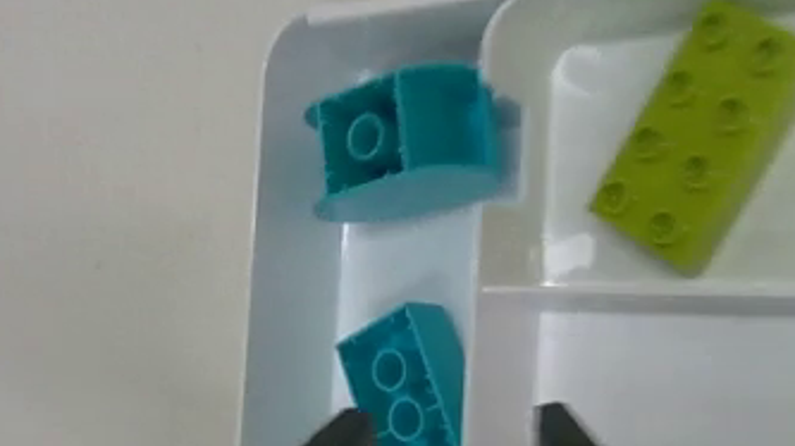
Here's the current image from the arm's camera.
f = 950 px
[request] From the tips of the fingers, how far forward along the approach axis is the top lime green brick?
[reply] 11.0 cm
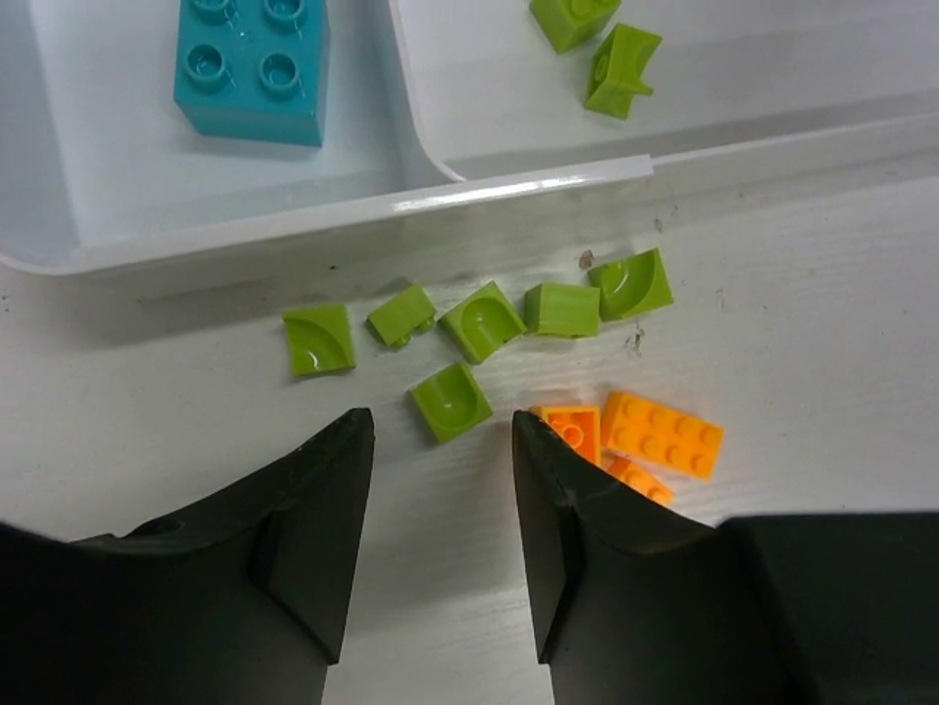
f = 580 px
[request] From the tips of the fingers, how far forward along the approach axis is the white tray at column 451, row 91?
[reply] 7.2 cm
